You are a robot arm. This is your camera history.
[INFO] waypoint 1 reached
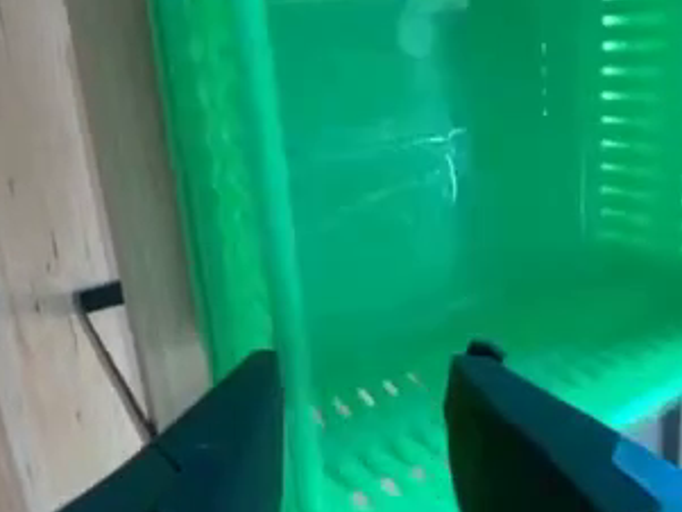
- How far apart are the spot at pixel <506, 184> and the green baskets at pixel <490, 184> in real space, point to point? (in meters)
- 0.006 metres
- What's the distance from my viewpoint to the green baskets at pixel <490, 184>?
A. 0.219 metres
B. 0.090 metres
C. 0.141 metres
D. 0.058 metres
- A
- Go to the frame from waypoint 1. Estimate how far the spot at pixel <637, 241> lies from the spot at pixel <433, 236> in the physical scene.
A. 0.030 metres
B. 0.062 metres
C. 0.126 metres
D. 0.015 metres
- B
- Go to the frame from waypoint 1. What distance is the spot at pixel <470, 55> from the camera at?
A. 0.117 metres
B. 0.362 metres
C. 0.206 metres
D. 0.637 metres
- C
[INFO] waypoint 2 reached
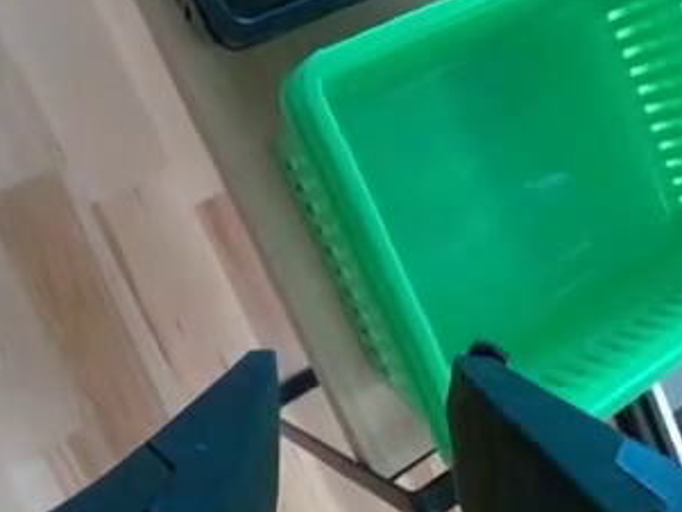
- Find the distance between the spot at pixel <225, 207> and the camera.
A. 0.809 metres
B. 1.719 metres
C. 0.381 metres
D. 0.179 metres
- C
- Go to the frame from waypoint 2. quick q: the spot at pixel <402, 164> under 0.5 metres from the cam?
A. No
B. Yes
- B
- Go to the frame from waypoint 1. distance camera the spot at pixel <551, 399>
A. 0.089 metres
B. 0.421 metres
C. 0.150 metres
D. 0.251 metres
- A
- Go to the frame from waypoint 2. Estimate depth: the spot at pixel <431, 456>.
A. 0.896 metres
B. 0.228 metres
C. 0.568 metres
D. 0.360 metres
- B
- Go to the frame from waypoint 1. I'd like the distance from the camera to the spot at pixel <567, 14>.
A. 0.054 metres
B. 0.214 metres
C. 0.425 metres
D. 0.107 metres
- B
